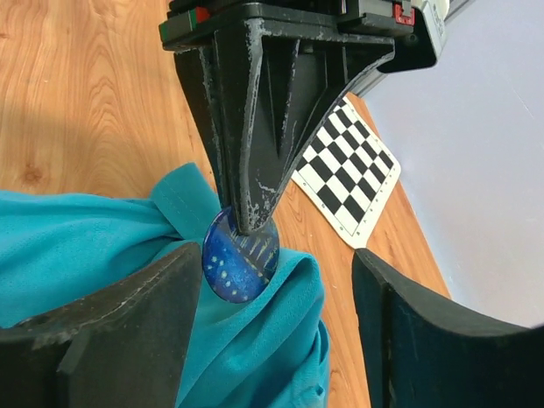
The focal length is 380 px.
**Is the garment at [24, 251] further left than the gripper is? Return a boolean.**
true

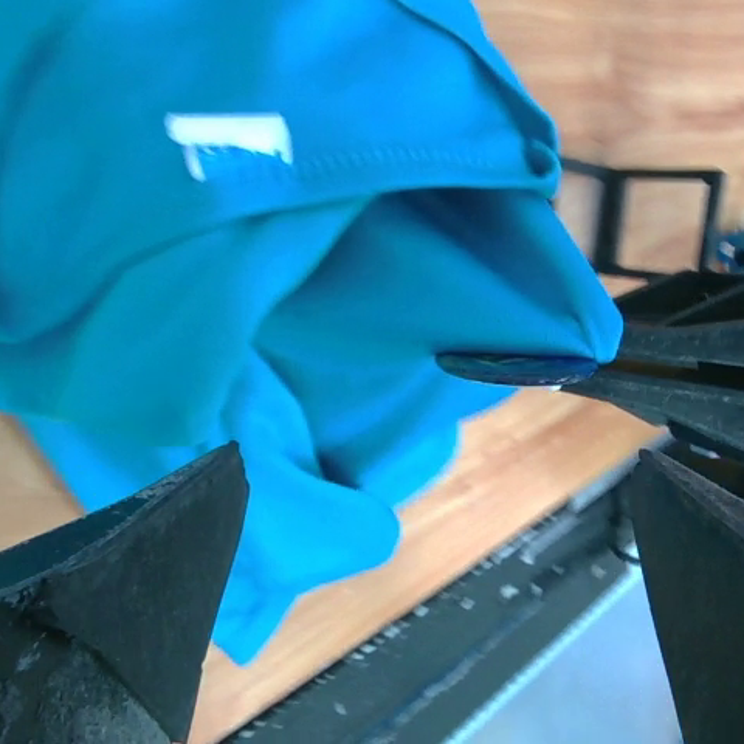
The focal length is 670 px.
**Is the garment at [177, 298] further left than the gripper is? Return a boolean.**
true

